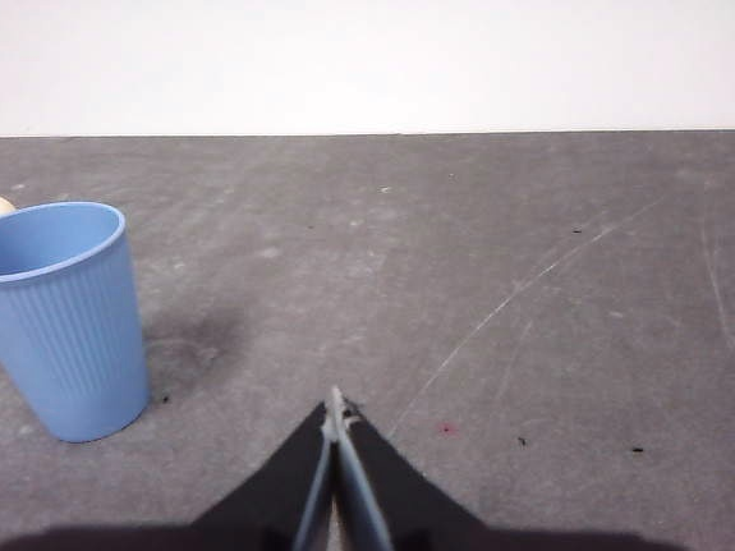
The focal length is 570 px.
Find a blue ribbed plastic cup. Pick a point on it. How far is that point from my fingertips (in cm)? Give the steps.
Where the fingertips would meet: at (335, 416), depth ≈ 13.4 cm
Blue ribbed plastic cup: at (40, 275), depth ≈ 24.4 cm
Ahead = object depth - fingertip depth = 24.4 - 13.4 = 11.0 cm
Right of the fingertips ≈ -12.4 cm
Down from the fingertips ≈ -3.8 cm
Distance = √(ahead² + right² + down²) = √(11.0² + (-12.4)² + (-3.8)²) = 17.0 cm
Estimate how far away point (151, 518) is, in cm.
26.4
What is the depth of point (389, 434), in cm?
29.9
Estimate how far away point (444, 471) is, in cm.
27.5
